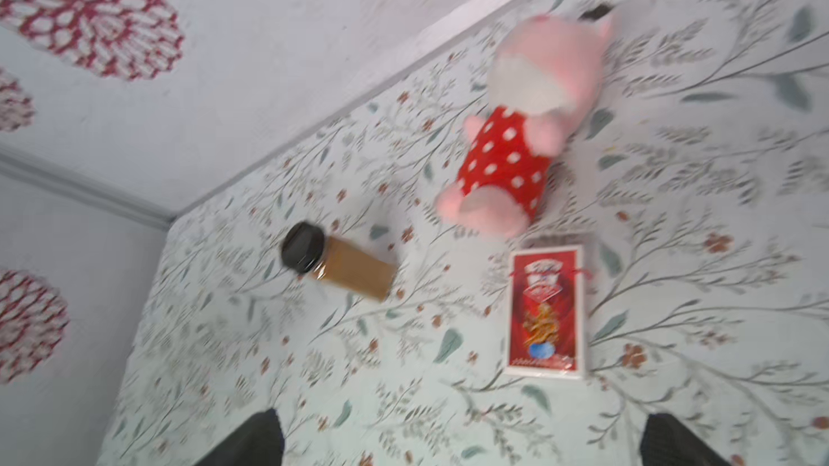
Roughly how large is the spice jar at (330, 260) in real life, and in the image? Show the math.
Real size ≈ 10.9 cm
Opposite edges: (285, 238), (389, 289)
Size in the image = √((389 − 285)² + (289 − 238)²) = 116 px
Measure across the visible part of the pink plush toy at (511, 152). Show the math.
Real size ≈ 16.6 cm
Opposite edges: (478, 230), (570, 20)
Size in the image = √((570 − 478)² + (230 − 20)²) = 229 px
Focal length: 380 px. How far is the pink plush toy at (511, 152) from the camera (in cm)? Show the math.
Depth = focal length × real size ÷ size in the image = 380 × 16.6 ÷ 229 = 27.5 cm
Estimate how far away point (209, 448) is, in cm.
45.3
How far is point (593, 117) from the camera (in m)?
0.339
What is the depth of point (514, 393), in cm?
28.7
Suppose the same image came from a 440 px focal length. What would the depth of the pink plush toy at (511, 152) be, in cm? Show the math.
Depth = focal length × real size ÷ size in the image = 440 × 16.6 ÷ 229 = 31.9 cm
